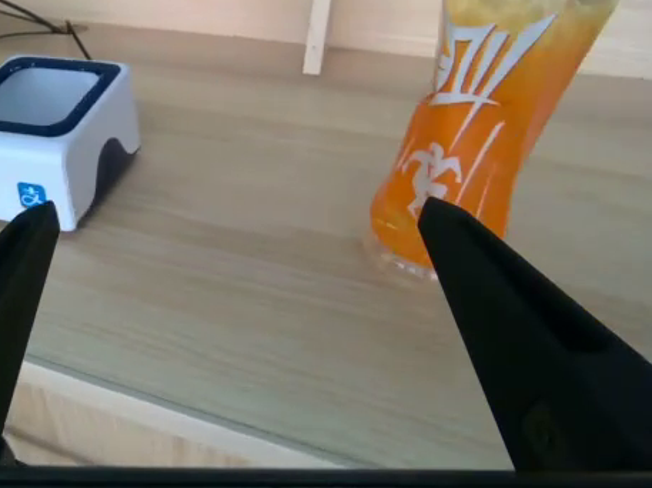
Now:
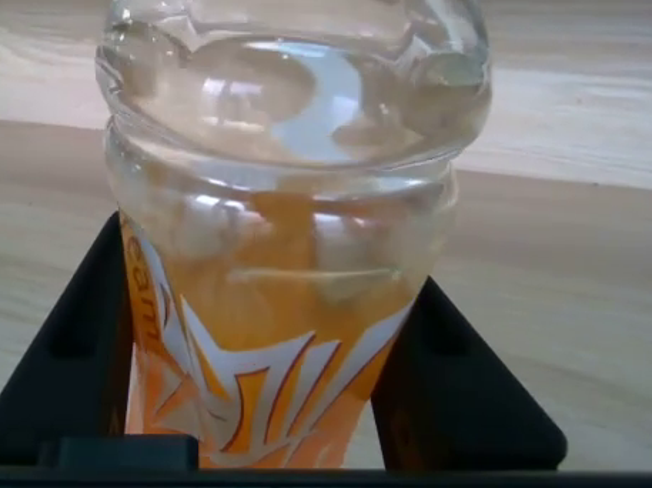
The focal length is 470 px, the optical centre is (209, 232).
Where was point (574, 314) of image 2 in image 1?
[612, 144]
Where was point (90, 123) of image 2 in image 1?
[210, 29]
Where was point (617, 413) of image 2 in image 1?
[638, 187]
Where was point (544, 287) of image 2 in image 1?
[591, 131]
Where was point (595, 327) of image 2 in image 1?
[626, 150]
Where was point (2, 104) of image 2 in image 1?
[131, 12]
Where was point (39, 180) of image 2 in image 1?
[189, 65]
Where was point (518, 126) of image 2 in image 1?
hidden
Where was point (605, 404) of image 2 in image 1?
[631, 183]
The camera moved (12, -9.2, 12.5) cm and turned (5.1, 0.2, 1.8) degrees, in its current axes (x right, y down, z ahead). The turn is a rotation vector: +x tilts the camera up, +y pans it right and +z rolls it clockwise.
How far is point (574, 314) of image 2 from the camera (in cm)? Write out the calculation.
Match in image 1: (612, 144)
Lens distortion: small
Corrected for the turn = (612, 144) rotated by (-5.1, -0.2, -1.8) degrees = (601, 175)
Parallax in y = 175 - 314 = -139 px
Pixels from centre = 175 - 232 = -57 px
Depth = (focal length * move down - pixels from centre * move ahead) / parallax = (470 * (-9.2) - (-57) * 12.5) / (-139) = (-4324 - (-712.5)) / (-139) = -3611.5 / (-139) = 26.0 cm
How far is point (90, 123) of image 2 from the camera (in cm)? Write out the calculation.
Match in image 1: (210, 29)
Lens distortion: small
Corrected for the turn = (210, 29) rotated by (-5.1, -0.2, -1.8) degrees = (203, 77)
Parallax in x = 203 - 90 = 113 px
Pixels from centre = 203 - 209 = -6 px
Depth = (focal length * move right - pixels from centre * move ahead) / parallax = (470 * 12 - (-6) * 12.5) / 113 = (5640 - (-75)) / 113 = 5715 / 113 = 50.6 cm
